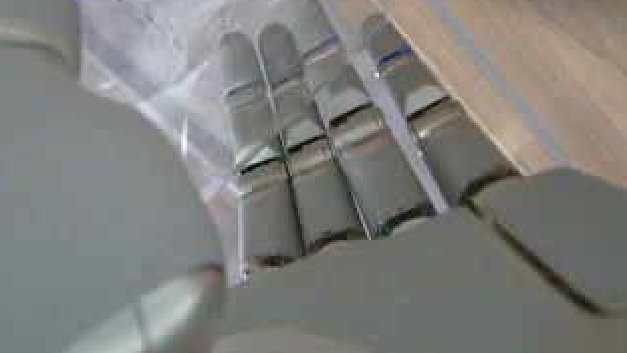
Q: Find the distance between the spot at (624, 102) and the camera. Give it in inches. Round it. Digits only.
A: 6
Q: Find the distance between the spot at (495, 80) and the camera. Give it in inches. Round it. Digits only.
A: 10
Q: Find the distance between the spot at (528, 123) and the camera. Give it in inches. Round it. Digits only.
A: 11
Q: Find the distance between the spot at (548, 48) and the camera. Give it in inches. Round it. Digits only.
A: 7
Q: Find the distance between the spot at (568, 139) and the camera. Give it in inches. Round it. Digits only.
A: 9
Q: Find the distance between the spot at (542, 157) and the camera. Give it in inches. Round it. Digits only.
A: 12
